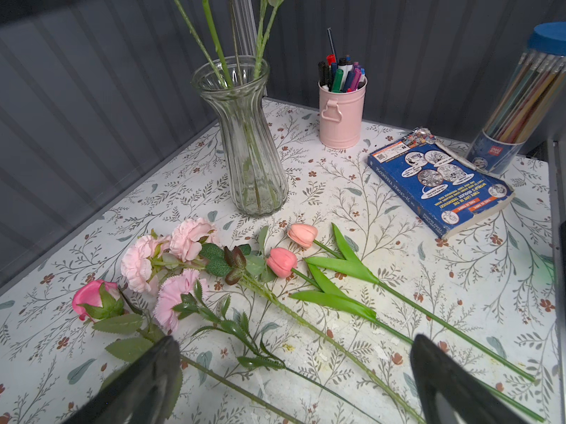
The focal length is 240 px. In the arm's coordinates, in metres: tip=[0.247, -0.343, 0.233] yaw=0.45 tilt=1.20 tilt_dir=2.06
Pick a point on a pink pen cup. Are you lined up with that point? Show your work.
Pink pen cup: pixel (340, 108)
Going straight down, the gripper lands at: (314, 405)
Gap right in the picture ≈ 0.079 m
Gap up in the picture ≈ 0.412 m
Picture right, in the arm's axes = (cos(yaw), sin(yaw)) = (cos(0.45), sin(0.45)) = (0.900, 0.435)
Picture up, in the arm's axes = (-sin(yaw), cos(yaw)) = (-0.435, 0.900)
Move = gap right · picture right + gap up · picture up = 0.079 · (0.900, 0.435) + 0.412 · (-0.435, 0.900) = (-0.108, 0.405) m
Goal = tip + move = (0.247, -0.343) + (-0.108, 0.405) = (0.139, 0.062) m
Distance to move = √((-0.108)² + 0.405²) = 0.419 m
Lined up (within 0.02 m)? 0.419 ≥ 0.02, so no
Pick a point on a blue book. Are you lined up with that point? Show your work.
Blue book: pixel (451, 193)
Going straight down, the gripper lands at: (314, 405)
Gap right in the picture ≈ 0.235 m
Gap up in the picture ≈ 0.248 m
Picture right, in the arm's axes = (cos(yaw), sin(yaw)) = (cos(0.45), sin(0.45)) = (0.900, 0.435)
Picture up, in the arm's axes = (-sin(yaw), cos(yaw)) = (-0.435, 0.900)
Move = gap right · picture right + gap up · picture up = 0.235 · (0.900, 0.435) + 0.248 · (-0.435, 0.900) = (0.104, 0.325) m
Goal = tip + move = (0.247, -0.343) + (0.104, 0.325) = (0.351, -0.018) m
Distance to move = √(0.104² + 0.325²) = 0.341 m
Lined up (within 0.02 m)? 0.341 ≥ 0.02, so no
